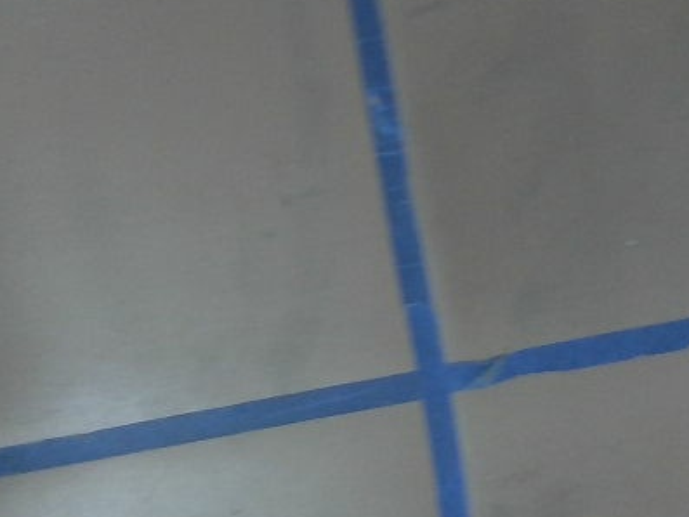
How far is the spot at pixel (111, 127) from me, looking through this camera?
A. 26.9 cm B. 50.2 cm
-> A
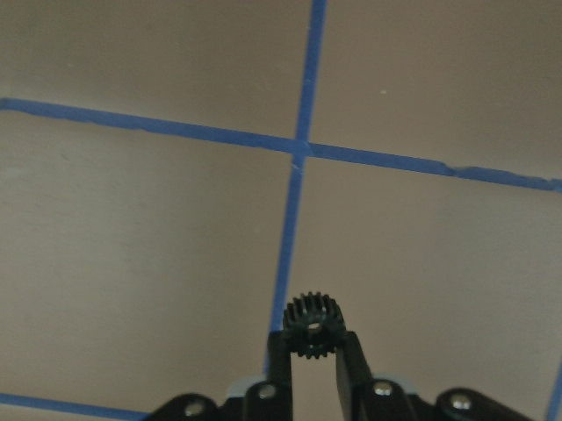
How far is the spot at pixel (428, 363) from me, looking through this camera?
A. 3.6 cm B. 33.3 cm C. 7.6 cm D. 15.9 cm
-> B
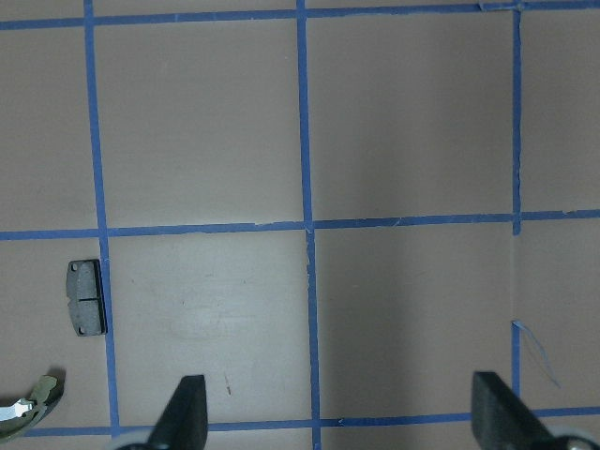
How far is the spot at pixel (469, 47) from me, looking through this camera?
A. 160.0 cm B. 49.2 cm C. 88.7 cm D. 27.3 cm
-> B
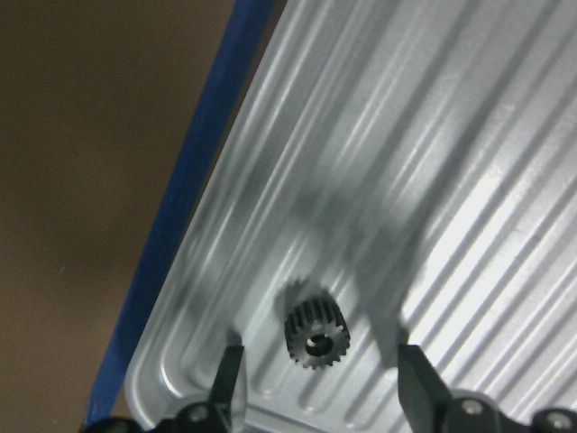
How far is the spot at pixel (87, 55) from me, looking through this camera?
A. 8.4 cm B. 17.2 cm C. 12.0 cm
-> C
